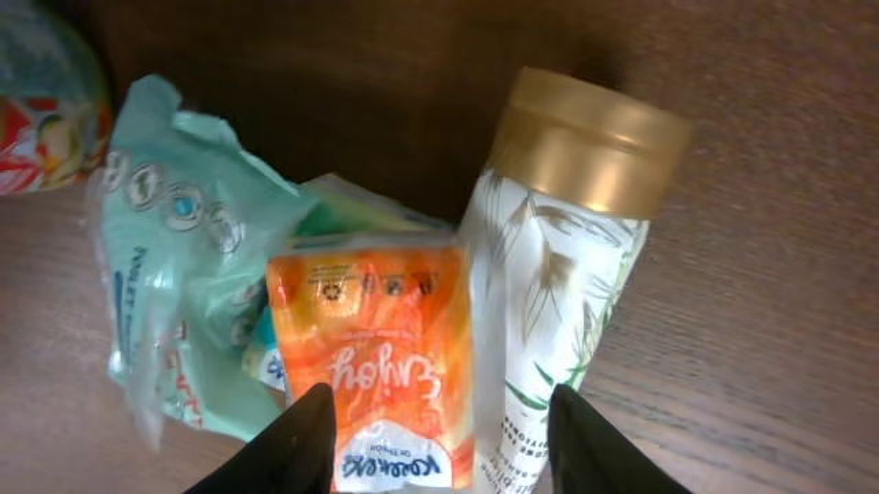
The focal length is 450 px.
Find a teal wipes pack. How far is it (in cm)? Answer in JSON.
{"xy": [197, 210], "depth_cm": 12.3}
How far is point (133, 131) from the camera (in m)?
0.13
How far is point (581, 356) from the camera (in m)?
0.12
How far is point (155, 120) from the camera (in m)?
0.14
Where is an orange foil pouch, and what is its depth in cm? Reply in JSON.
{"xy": [367, 290], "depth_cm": 11.3}
